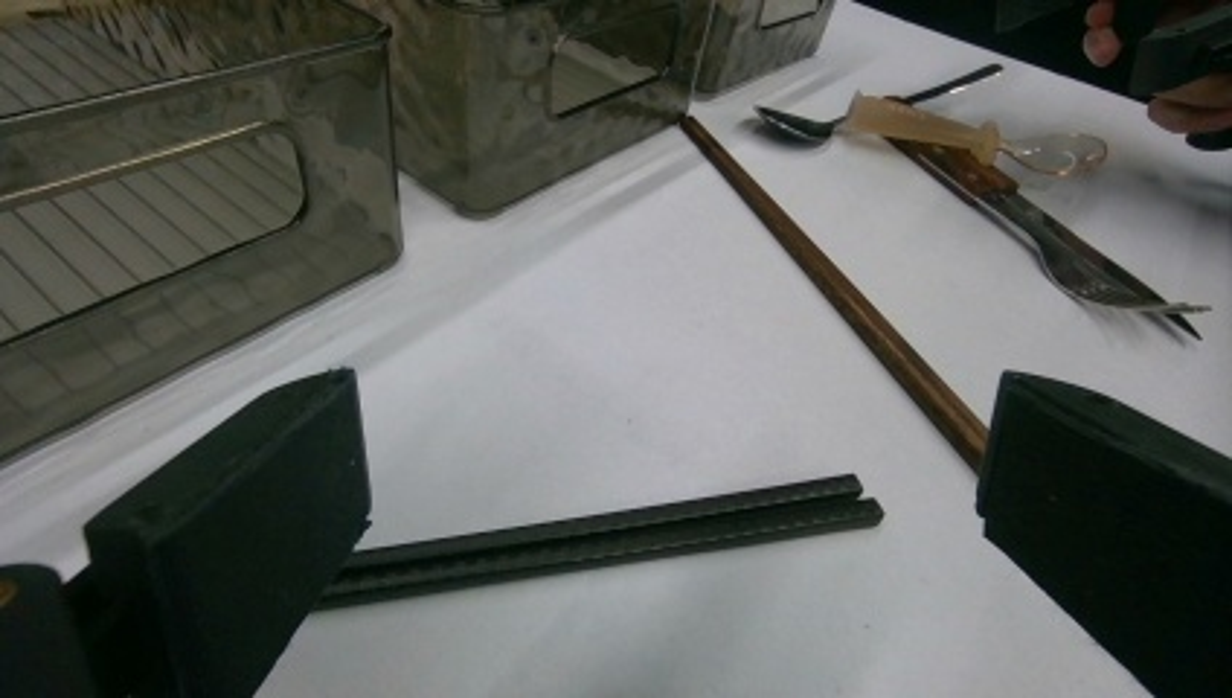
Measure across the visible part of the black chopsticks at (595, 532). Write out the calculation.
Real size ~ 1.2 cm
Edge pixels: (593, 515), (600, 564)
Size in pixels = sqrt((600 - 593)**2 + (564 - 515)**2) = 49 px
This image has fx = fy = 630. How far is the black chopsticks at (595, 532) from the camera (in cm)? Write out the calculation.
Depth = focal length * real size / size in pixels = 630 * 1.2 / 49 = 15.4 cm
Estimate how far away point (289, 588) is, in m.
0.071
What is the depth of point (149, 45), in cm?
26.4
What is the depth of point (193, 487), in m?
0.060
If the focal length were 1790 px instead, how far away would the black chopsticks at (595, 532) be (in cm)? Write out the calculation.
Depth = focal length * real size / size in pixels = 1790 * 1.2 / 49 = 43.8 cm
